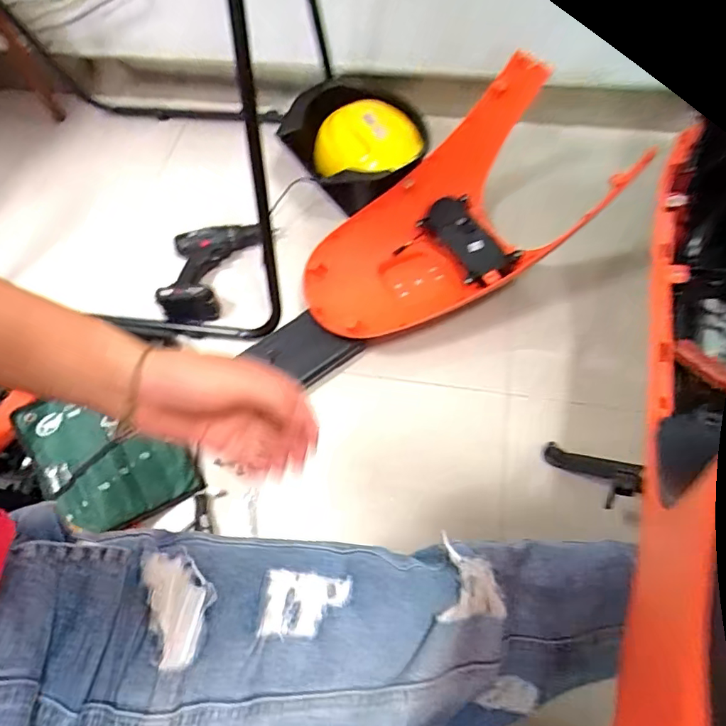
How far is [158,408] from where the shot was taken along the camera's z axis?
34.8 cm

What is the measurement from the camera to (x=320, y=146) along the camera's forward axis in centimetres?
97.9

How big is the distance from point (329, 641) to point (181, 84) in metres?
1.180

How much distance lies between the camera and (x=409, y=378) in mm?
886

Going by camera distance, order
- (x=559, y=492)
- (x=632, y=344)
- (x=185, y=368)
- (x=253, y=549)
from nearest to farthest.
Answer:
(x=185, y=368) < (x=253, y=549) < (x=559, y=492) < (x=632, y=344)

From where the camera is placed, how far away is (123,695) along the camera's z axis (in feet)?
1.077

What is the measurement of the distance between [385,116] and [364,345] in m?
0.432

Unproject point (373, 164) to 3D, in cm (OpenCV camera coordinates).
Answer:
(1.8, -35.2, 93.5)

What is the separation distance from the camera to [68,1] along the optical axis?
1.158m

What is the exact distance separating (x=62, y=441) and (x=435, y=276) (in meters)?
0.670

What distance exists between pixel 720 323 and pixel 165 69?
1.173 metres

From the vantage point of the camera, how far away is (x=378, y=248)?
935 mm

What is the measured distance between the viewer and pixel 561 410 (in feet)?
2.735

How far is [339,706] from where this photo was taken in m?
0.391

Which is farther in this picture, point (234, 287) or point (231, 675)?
point (234, 287)

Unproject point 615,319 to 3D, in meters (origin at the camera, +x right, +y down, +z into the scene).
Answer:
(0.548, -0.095, 1.144)

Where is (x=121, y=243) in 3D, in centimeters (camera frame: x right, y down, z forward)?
(-69.1, -34.2, 150.8)

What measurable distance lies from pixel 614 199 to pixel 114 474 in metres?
0.836

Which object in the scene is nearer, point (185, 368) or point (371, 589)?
point (185, 368)

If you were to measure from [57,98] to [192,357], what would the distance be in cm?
125.8

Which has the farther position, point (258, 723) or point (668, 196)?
point (668, 196)

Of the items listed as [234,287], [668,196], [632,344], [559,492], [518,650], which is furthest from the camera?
[632,344]

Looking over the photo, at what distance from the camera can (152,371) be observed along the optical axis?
34.1 cm
